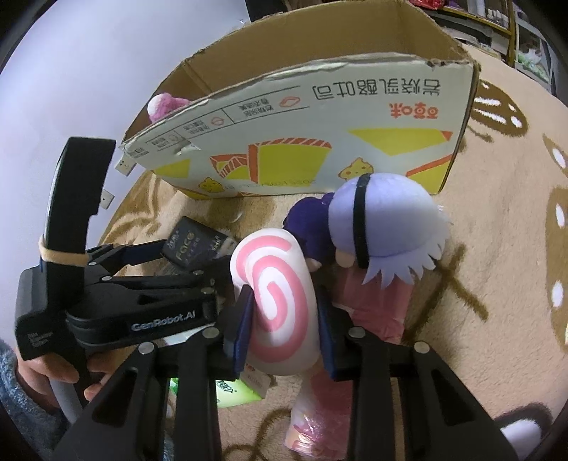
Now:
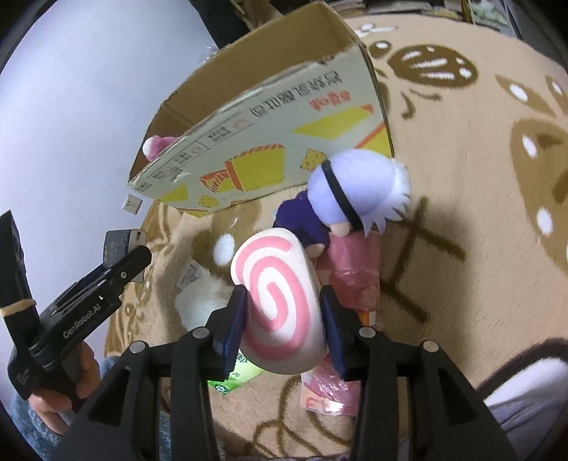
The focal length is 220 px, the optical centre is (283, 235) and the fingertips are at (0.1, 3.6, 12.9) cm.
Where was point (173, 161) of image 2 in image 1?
[182, 129]
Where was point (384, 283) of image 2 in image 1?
[405, 331]
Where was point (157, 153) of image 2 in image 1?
[164, 114]
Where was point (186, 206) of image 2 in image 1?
[183, 185]
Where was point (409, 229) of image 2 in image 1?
[442, 276]
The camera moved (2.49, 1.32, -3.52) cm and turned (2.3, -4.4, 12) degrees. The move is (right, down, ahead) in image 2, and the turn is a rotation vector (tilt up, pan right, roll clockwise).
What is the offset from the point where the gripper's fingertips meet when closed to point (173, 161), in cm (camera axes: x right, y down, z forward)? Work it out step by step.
Same point in image 1: (182, 129)
Lens distortion: too large to triangulate
Depth by eye ≈ 15.5 cm
Right of the camera ≈ -8.9 cm
Down from the camera ≈ -6.0 cm
From the fingertips = (right, down, depth) − fingertips = (-8.9, -6.0, 15.5) − (0.1, 3.6, 12.9) = (-9.0, -9.6, 2.6) cm
Would the fingertips close on that exact spot? no
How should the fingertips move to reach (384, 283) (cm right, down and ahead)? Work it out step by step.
Same point in image 1: (405, 331)
Lens distortion: too large to triangulate
Depth by eye ≈ 14.1 cm
Right of the camera ≈ 7.2 cm
Down from the camera ≈ 3.4 cm
From the fingertips = (right, down, depth) − fingertips = (7.2, 3.4, 14.1) − (0.1, 3.6, 12.9) = (7.1, -0.2, 1.2) cm
Would the fingertips close on that exact spot? no
